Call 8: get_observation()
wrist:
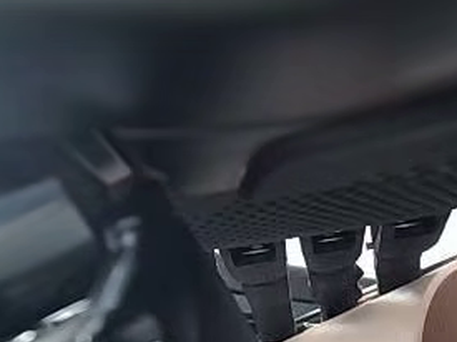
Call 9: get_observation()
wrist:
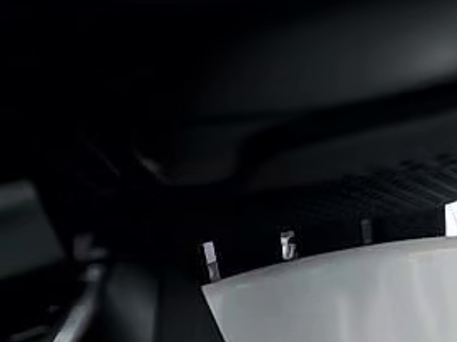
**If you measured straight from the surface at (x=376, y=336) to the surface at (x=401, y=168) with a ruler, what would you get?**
Around 4 centimeters.

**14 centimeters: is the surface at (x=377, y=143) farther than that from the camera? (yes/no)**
no

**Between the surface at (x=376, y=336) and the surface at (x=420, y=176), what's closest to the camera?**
The surface at (x=420, y=176) is closer.

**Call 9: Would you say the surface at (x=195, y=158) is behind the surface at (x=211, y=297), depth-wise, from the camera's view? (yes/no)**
no

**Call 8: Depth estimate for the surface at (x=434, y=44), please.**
Maybe 5 centimeters.

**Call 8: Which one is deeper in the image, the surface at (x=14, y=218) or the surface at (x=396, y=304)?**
Looks like the surface at (x=396, y=304).

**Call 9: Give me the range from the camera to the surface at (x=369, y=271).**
Maybe 9 centimeters.

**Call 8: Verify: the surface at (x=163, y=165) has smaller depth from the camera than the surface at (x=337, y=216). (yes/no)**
yes

